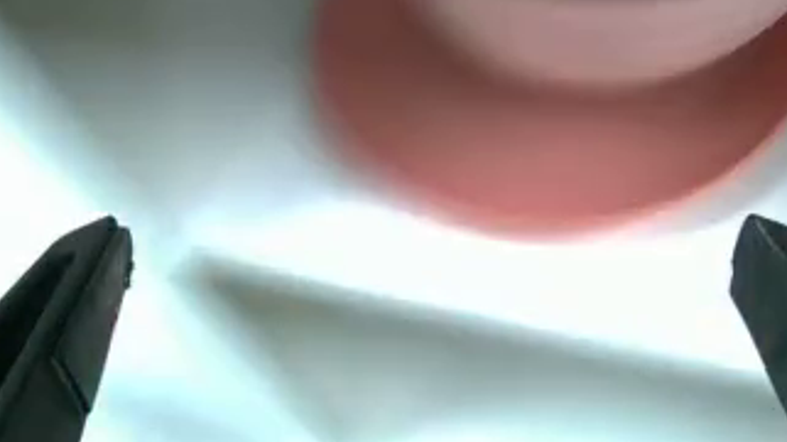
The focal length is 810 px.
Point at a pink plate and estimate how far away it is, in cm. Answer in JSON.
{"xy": [520, 160], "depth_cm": 25.6}
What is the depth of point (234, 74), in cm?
31.0
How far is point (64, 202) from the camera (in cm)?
24.4
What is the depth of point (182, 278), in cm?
29.8
